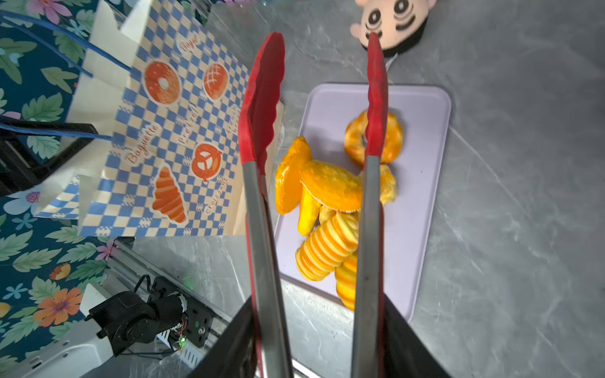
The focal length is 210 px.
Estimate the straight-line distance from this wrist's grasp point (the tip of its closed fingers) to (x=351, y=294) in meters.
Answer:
0.256

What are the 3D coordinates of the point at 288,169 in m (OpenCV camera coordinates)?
(-0.049, -0.021, 0.372)

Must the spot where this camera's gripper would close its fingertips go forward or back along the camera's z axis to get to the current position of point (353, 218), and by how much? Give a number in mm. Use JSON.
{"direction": "forward", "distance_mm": 228}

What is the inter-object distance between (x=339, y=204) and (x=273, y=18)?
0.515 meters

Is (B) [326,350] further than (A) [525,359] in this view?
Yes

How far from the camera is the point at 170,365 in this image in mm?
463

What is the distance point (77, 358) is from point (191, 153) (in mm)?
328

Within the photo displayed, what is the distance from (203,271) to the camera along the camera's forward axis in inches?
19.08

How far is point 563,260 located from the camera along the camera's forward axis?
0.918 ft

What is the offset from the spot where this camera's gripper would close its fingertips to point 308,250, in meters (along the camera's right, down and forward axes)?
(-0.012, 0.053, 0.251)

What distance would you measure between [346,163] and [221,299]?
14.88 inches

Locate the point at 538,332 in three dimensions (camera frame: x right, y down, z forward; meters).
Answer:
(0.290, 0.185, 0.276)

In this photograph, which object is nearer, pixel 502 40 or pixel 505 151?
pixel 505 151

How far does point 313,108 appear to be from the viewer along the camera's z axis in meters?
0.452

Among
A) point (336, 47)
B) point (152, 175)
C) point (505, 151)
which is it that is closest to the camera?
point (152, 175)

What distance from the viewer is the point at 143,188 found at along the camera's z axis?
0.253 meters

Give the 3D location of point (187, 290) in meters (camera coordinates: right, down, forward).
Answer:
(-0.299, 0.235, 0.490)

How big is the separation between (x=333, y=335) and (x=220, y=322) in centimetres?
24.9

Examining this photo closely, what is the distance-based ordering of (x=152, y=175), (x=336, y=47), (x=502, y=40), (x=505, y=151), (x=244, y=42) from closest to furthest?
(x=152, y=175), (x=505, y=151), (x=502, y=40), (x=336, y=47), (x=244, y=42)

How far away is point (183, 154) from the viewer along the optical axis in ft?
0.968

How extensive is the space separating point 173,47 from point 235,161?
172 millimetres

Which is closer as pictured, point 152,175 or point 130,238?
point 152,175

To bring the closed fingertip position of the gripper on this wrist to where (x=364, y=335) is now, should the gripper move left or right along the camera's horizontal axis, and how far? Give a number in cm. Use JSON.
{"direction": "right", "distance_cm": 1.7}

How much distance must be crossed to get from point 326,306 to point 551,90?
1.562ft

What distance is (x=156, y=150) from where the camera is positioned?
0.864 ft

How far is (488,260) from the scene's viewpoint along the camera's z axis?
1.011 feet

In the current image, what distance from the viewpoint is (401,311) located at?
1.088 feet
